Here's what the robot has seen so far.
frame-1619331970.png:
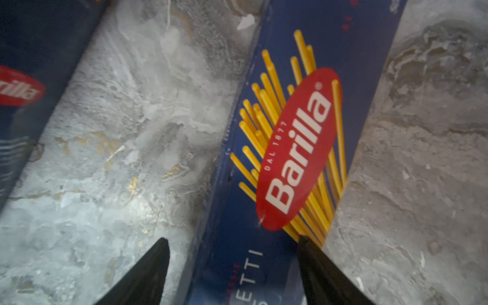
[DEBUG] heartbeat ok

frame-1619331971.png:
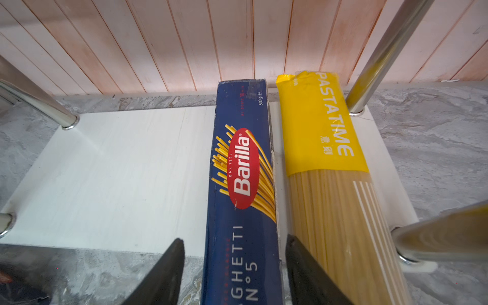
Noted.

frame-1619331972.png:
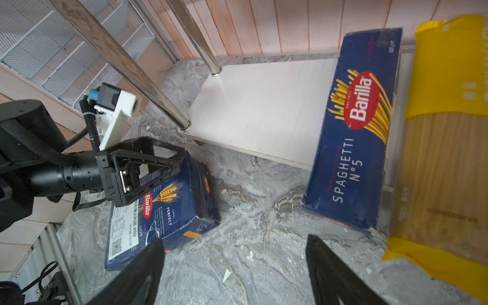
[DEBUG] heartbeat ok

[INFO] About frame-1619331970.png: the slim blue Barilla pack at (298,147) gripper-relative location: 1.3 in right / 1.9 in up / 0.7 in forward.
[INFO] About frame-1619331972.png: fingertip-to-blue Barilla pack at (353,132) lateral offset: 5.3 in right.
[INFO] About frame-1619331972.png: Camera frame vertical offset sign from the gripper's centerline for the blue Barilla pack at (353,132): Up.
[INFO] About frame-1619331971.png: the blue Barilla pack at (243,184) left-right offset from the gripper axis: 0.3 in right.
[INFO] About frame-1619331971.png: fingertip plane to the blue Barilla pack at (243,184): 2.8 in.
